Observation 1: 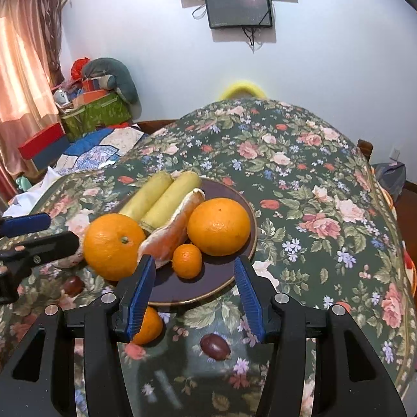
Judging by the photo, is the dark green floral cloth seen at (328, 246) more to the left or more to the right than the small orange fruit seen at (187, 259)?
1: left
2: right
2
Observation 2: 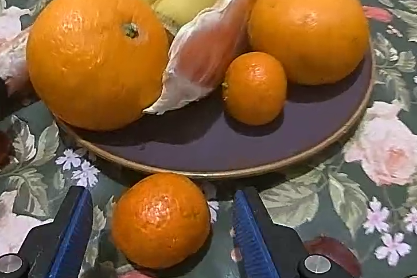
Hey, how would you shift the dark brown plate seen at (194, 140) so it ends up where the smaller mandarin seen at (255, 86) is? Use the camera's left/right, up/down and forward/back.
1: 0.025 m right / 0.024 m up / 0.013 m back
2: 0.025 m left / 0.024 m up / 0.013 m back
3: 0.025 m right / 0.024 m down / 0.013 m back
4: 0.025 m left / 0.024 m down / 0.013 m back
1
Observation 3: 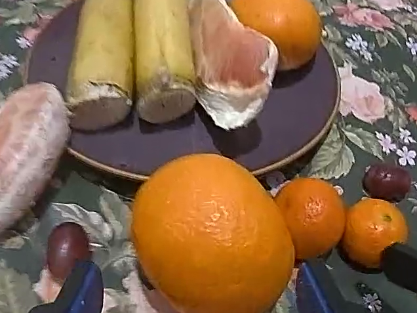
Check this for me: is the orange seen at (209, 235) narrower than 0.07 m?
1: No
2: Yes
2
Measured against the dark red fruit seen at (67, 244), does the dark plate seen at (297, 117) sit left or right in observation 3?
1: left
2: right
2
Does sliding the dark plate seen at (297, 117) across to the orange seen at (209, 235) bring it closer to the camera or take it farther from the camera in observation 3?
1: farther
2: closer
2
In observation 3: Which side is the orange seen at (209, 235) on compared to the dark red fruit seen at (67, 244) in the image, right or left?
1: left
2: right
2
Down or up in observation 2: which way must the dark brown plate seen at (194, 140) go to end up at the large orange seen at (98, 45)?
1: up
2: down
1
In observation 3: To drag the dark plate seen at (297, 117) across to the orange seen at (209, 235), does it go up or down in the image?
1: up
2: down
2
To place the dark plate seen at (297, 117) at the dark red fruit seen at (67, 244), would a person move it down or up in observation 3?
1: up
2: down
2
